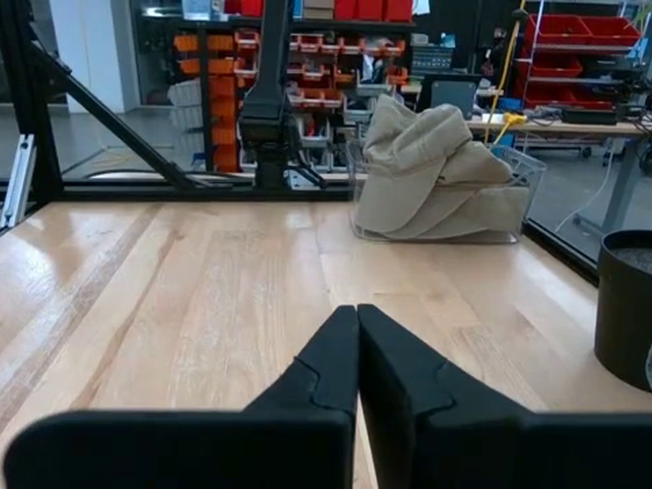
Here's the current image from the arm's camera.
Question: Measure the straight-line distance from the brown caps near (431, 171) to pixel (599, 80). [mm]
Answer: 3799 millimeters

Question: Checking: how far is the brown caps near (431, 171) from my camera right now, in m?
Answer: 0.559 meters

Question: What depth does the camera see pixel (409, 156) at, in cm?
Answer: 55.9 centimeters

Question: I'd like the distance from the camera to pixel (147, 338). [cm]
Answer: 37.2 centimeters

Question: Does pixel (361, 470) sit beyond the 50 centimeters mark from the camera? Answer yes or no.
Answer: no

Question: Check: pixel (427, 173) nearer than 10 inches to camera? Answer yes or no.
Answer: no

